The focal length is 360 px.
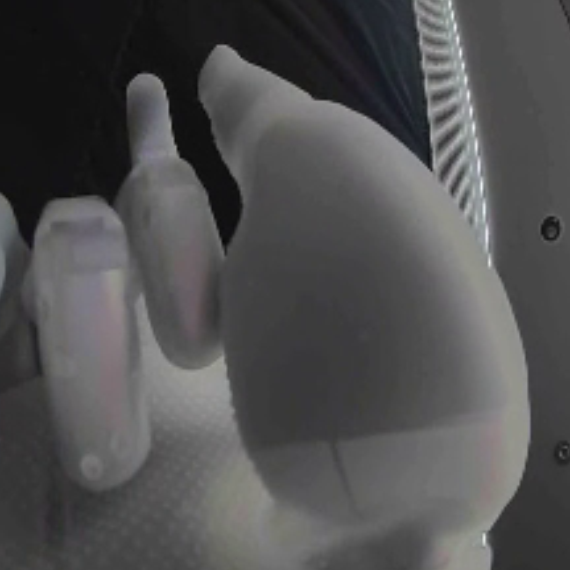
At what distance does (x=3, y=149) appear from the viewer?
1.470ft

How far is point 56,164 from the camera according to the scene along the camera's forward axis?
51.6 centimetres

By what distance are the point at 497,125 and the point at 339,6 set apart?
3.165ft

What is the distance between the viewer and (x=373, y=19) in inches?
57.91

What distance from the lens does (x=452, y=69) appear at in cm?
173.7

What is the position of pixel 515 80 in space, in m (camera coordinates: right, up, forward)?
(1.222, 0.750, 1.503)

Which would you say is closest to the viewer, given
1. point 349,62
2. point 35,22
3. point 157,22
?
point 35,22

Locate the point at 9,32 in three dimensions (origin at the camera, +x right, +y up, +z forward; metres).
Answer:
(-0.491, 0.333, 0.434)

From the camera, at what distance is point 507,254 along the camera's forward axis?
1.483 m

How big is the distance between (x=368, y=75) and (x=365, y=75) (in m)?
0.025

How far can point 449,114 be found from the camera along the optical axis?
1710 mm

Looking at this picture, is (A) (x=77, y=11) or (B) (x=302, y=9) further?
(B) (x=302, y=9)

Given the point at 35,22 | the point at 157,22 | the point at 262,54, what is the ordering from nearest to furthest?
1. the point at 35,22
2. the point at 157,22
3. the point at 262,54

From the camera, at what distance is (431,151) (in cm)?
173.3

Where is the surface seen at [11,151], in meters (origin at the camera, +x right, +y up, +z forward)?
(-0.451, 0.153, 0.458)

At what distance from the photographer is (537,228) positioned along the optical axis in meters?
1.388

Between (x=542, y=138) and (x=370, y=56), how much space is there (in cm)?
89.0

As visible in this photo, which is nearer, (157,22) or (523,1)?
(157,22)

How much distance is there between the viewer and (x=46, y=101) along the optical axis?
49.6 cm

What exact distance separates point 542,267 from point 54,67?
1785mm

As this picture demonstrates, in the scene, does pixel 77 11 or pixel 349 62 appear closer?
pixel 77 11

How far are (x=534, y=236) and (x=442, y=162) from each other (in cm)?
55.3

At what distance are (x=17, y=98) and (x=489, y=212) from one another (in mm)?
1828
